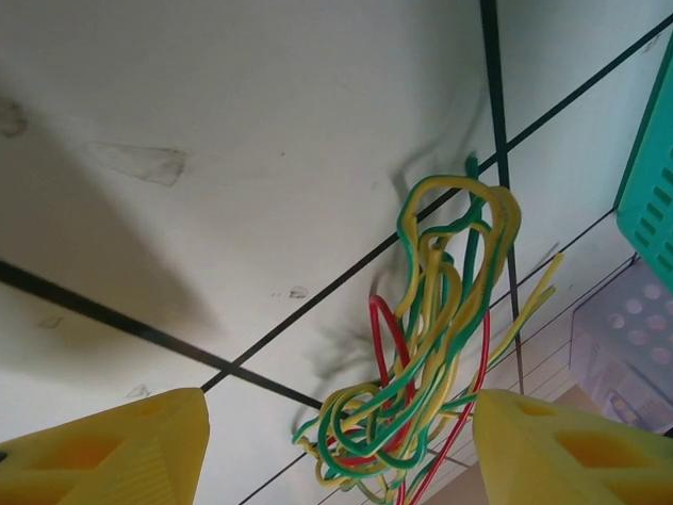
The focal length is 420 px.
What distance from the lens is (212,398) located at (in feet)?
0.418

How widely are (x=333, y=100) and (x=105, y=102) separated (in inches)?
1.54

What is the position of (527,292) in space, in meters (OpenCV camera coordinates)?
(0.098, 0.021, 0.216)

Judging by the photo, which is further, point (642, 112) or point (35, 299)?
point (642, 112)

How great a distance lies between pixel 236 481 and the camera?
18.1cm

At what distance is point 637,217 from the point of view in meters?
0.180

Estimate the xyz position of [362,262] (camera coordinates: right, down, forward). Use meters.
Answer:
(0.007, 0.003, 0.121)

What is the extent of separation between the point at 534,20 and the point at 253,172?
71 millimetres

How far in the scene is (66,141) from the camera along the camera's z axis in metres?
0.061

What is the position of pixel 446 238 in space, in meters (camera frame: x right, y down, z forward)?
(0.032, -0.004, 0.123)

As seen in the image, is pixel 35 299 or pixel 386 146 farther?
pixel 386 146

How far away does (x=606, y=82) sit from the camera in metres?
0.125

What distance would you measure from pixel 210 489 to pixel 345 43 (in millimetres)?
175

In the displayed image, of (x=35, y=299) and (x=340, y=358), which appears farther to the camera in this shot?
(x=340, y=358)

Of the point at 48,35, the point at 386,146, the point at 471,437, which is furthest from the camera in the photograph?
the point at 471,437

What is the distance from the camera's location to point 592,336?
0.286 m

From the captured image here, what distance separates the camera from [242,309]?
107mm

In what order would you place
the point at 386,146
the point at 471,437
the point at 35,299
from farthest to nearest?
the point at 471,437
the point at 386,146
the point at 35,299

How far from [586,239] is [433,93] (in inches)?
6.23

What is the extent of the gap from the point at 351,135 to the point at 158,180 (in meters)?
0.039

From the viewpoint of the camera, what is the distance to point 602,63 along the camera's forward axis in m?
0.118

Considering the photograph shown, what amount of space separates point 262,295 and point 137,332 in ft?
0.098

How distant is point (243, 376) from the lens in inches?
5.04
